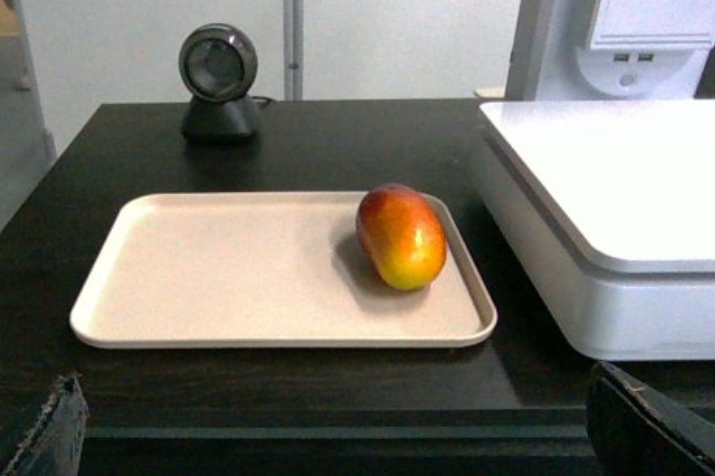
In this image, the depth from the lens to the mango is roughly 18in.
